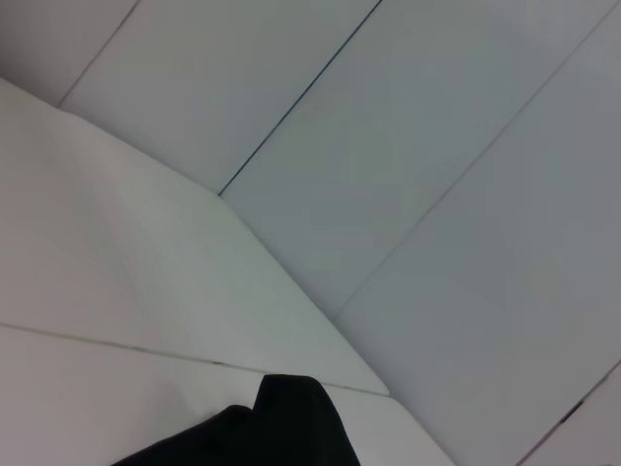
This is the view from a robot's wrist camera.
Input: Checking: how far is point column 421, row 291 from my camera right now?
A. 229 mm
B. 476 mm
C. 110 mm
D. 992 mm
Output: D
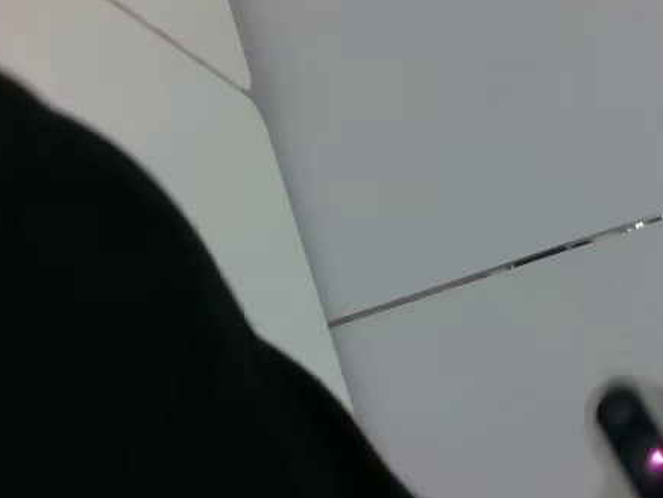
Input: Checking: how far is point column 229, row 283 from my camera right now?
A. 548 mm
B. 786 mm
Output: A
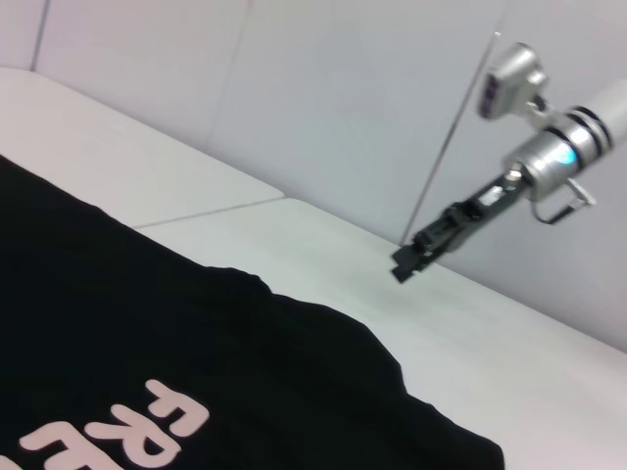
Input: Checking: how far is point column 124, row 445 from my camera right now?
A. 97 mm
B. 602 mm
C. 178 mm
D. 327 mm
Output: D
